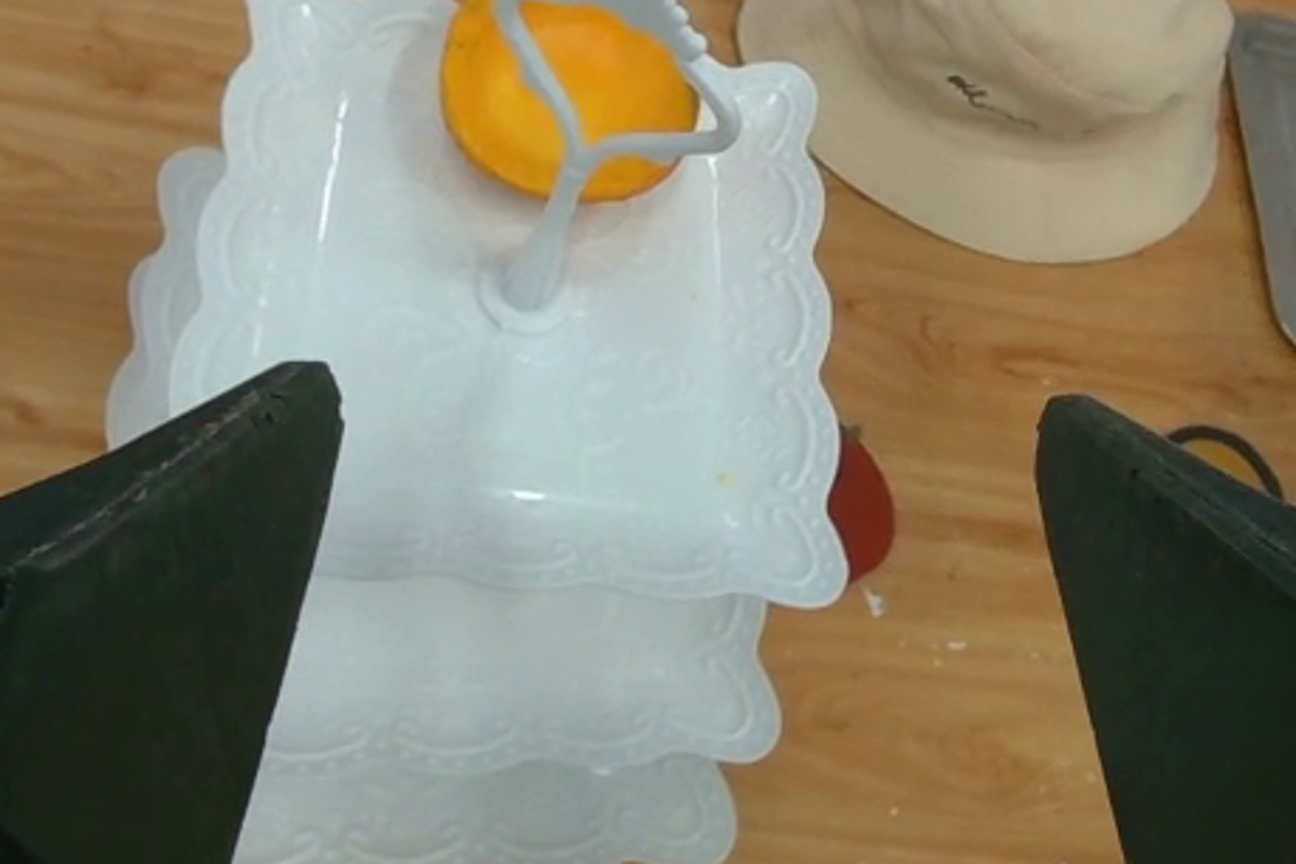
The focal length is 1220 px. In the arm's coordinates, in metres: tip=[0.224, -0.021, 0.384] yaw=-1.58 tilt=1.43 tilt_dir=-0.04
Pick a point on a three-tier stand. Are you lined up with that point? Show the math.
Three-tier stand: pixel (659, 388)
Where the gripper would land, going straight down: (481, 742)
Error right in the image ≈ 0.022 m
Error up in the image ≈ 0.061 m
Image right, in the arm's axes = (cos(yaw), sin(yaw)) = (cos(-1.58), sin(-1.58)) = (-0.009, -1.000)
Image up, in the arm's axes = (-sin(yaw), cos(yaw)) = (1.000, -0.009)
Move = error right * image right + error up * image up = 0.022 * (-0.009, -1.000) + 0.061 * (1.000, -0.009) = (0.061, -0.023) m
Target = tip + move = (0.224, -0.021) + (0.061, -0.023) = (0.285, -0.044) m
Distance to move = sqrt(0.061^2 + (-0.023)^2) = 0.065 m
Lined up (within 0.02 m)? 0.065 >= 0.02, so no
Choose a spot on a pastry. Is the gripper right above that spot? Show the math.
Pastry: pixel (492, 108)
Where the gripper would land, going straight down: (481, 742)
Error right in the image ≈ -0.025 m
Error up in the image ≈ 0.109 m
Image right, in the arm's axes = (cos(yaw), sin(yaw)) = (cos(-1.58), sin(-1.58)) = (-0.009, -1.000)
Image up, in the arm's axes = (-sin(yaw), cos(yaw)) = (1.000, -0.009)
Move = error right * image right + error up * image up = -0.025 * (-0.009, -1.000) + 0.109 * (1.000, -0.009) = (0.109, 0.024) m
Target = tip + move = (0.224, -0.021) + (0.109, 0.024) = (0.333, 0.003) m
Distance to move = sqrt(0.109^2 + 0.024^2) = 0.112 m
Lined up (within 0.02 m)? 0.112 >= 0.02, so no
